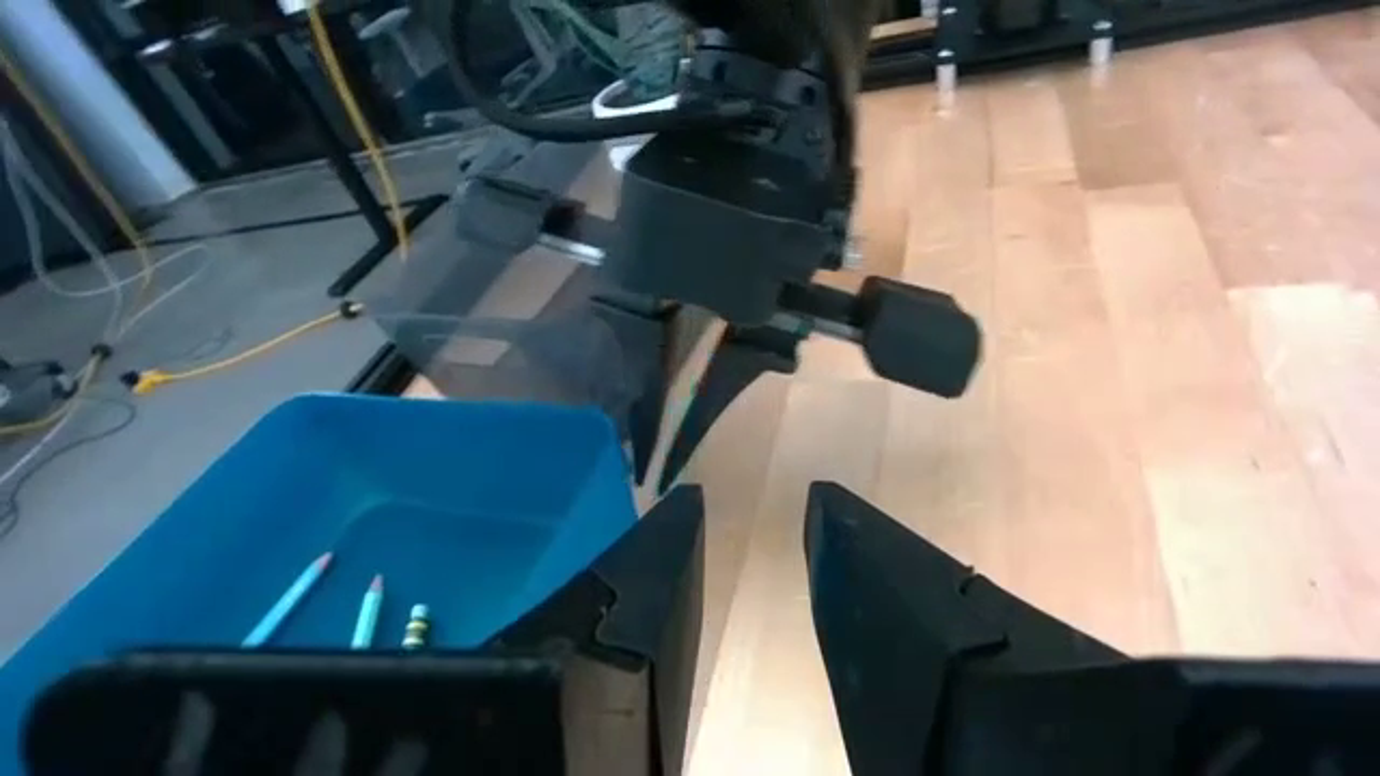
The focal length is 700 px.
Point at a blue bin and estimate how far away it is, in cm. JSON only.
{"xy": [462, 496], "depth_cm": 32.1}
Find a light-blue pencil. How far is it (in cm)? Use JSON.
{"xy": [285, 611], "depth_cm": 30.5}
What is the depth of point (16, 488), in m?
2.260
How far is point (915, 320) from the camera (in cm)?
23.4
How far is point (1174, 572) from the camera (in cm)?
22.0
